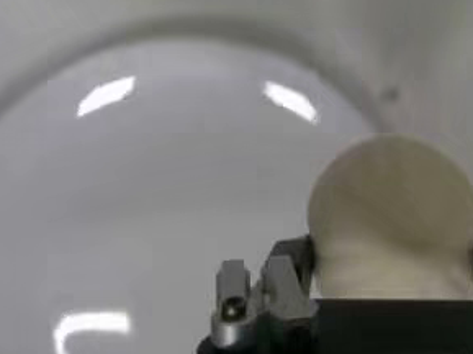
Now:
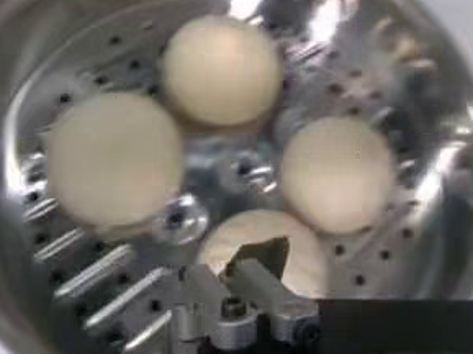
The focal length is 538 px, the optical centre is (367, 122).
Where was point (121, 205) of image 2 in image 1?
out of view
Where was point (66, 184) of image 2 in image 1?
out of view
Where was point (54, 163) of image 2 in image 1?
out of view
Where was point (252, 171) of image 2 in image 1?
out of view
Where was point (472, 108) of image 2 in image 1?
out of view
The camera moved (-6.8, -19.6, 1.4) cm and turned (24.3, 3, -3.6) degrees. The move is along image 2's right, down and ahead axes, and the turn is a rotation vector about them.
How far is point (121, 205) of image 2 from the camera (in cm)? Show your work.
Same point in image 1: out of view, so can't triangulate
Depth by eye ≈ 29.3 cm
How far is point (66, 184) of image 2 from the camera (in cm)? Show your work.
Same point in image 1: out of view, so can't triangulate
Depth by eye ≈ 29.0 cm
